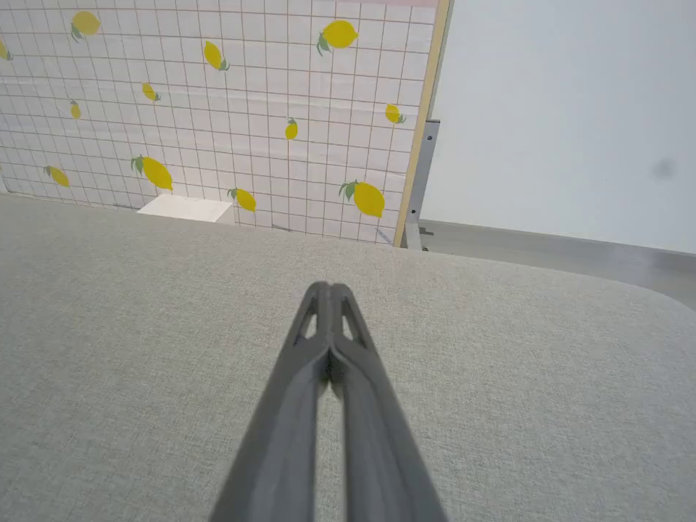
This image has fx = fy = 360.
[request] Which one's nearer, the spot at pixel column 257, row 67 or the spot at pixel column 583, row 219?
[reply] the spot at pixel column 257, row 67
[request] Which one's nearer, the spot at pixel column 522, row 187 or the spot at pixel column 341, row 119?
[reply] the spot at pixel column 341, row 119
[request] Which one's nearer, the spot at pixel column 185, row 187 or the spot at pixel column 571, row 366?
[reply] the spot at pixel column 571, row 366
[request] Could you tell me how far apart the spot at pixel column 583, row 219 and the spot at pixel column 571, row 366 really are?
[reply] 947 millimeters
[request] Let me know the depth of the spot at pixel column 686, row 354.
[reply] 340 millimeters
